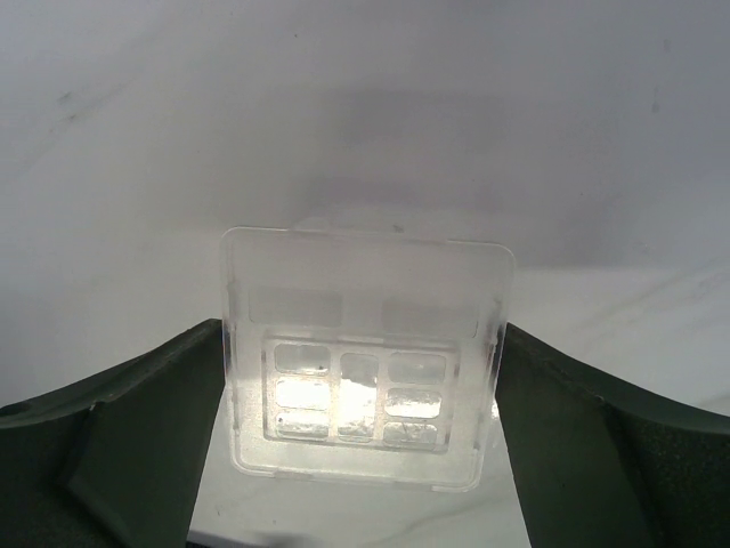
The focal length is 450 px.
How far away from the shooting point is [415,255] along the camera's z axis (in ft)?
0.415

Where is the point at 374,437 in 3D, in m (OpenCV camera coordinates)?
(0.003, 0.050, 0.144)

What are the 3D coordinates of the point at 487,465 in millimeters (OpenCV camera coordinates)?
(59, 90, 221)

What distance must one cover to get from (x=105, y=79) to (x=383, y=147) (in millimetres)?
117

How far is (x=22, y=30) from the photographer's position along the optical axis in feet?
0.602

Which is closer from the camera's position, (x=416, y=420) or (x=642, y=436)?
(x=642, y=436)

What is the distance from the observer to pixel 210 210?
195mm

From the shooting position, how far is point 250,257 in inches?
5.15

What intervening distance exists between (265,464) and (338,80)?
5.53 inches

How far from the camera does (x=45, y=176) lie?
0.200m

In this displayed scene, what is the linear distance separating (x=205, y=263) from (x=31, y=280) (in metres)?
0.093

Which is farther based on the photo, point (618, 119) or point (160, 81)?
point (160, 81)

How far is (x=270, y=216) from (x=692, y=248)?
0.544 feet

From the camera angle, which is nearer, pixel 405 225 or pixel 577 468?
pixel 577 468

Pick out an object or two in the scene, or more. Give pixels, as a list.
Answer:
- clear cover [365,281]

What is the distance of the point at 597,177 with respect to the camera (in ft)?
0.545

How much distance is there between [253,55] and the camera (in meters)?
0.175

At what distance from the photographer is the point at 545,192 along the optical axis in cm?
17.1
